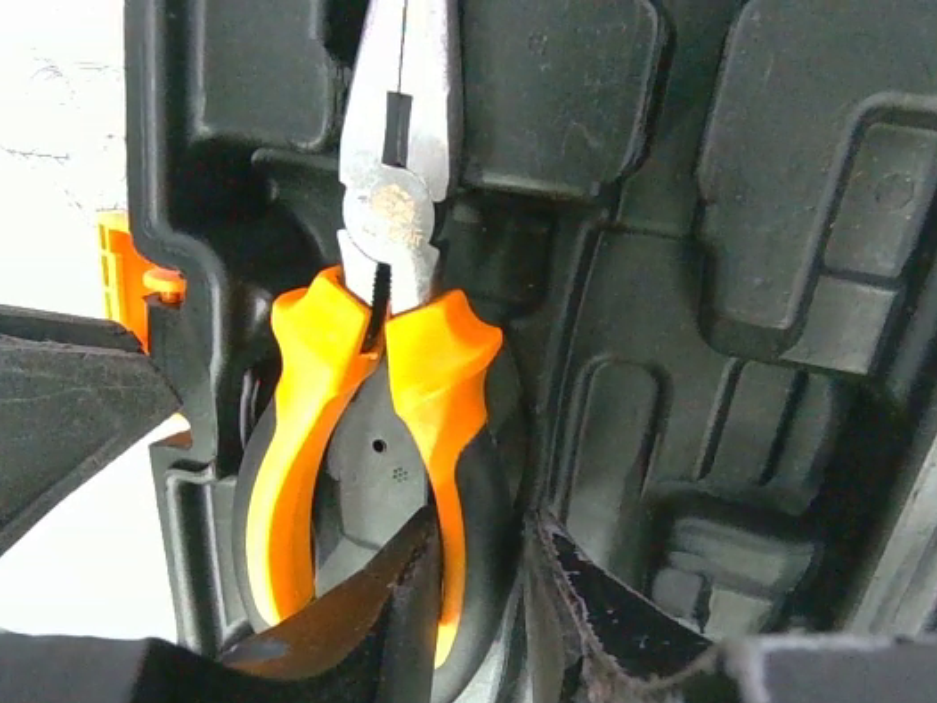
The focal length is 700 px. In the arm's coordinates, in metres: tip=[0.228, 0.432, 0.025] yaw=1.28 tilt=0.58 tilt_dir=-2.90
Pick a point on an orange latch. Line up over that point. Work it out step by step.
Orange latch: at (125, 301)
Where the gripper would land: (482, 522)
Offset right in the picture ~ -0.086 m
Offset up in the picture ~ 0.042 m
Picture right, in the arm's axes = (cos(yaw), sin(yaw)) = (cos(1.28), sin(1.28)) = (0.287, 0.958)
Picture up, in the arm's axes = (-sin(yaw), cos(yaw)) = (-0.958, 0.287)
Move = offset right * picture right + offset up * picture up = -0.086 * (0.287, 0.958) + 0.042 * (-0.958, 0.287) = (-0.065, -0.070) m
Goal = tip + move = (0.228, 0.432) + (-0.065, -0.070) = (0.163, 0.362) m
Distance to move = sqrt((-0.065)**2 + (-0.070)**2) = 0.096 m
Lined up to begin with (within 0.02 m)? 0.096 >= 0.02, so no
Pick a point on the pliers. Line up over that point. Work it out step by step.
Pliers: at (401, 116)
Where the gripper would land: (482, 522)
Offset right in the picture ~ -0.007 m
Offset up in the picture ~ 0.078 m
Picture right, in the arm's axes = (cos(yaw), sin(yaw)) = (cos(1.28), sin(1.28)) = (0.287, 0.958)
Picture up, in the arm's axes = (-sin(yaw), cos(yaw)) = (-0.958, 0.287)
Move = offset right * picture right + offset up * picture up = -0.007 * (0.287, 0.958) + 0.078 * (-0.958, 0.287) = (-0.077, 0.016) m
Goal = tip + move = (0.228, 0.432) + (-0.077, 0.016) = (0.151, 0.448) m
Distance to move = sqrt((-0.077)**2 + 0.016**2) = 0.079 m
Lined up to begin with (within 0.02 m)? 0.079 >= 0.02, so no
